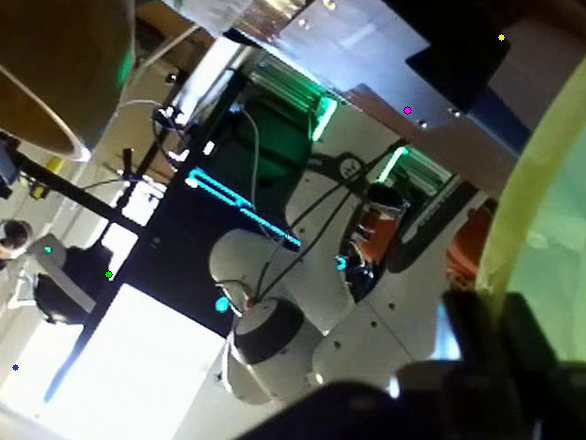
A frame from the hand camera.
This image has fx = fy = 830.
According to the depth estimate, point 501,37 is 0.37 meters from the camera.
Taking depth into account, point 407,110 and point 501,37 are 0.06 meters apart.
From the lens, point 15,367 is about 3.66 meters away.
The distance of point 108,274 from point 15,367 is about 1.92 meters.
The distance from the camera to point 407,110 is 0.40 meters.
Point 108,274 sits 1.99 meters from the camera.
